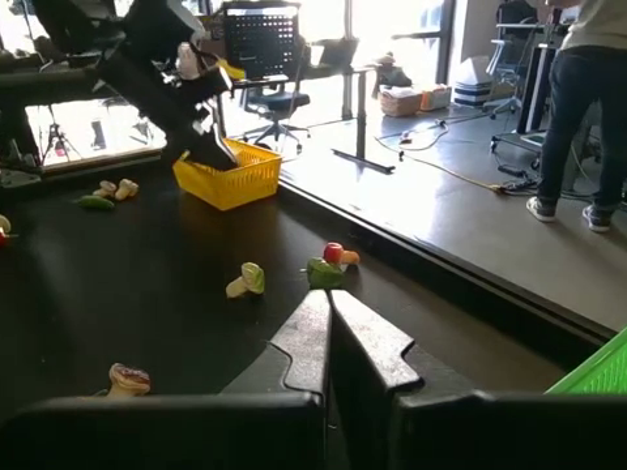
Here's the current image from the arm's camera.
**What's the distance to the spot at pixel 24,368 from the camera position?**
Approximately 30.3 centimetres

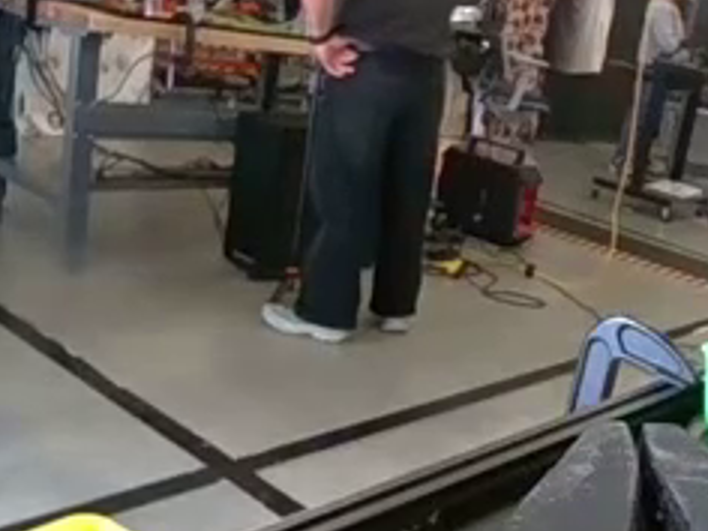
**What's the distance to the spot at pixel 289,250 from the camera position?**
Approximately 383.1 centimetres

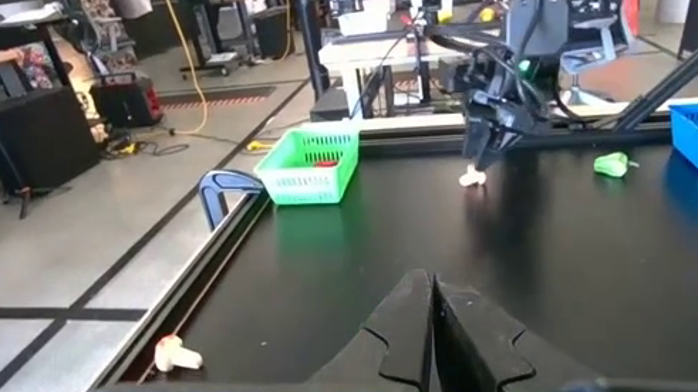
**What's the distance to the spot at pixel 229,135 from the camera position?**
Approximately 370.4 centimetres

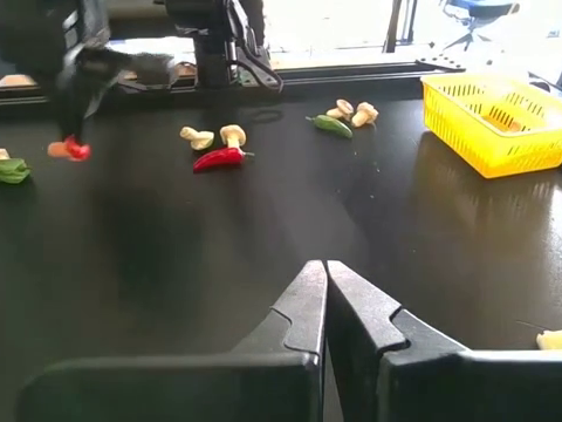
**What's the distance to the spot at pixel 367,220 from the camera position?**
Approximately 33.3 centimetres

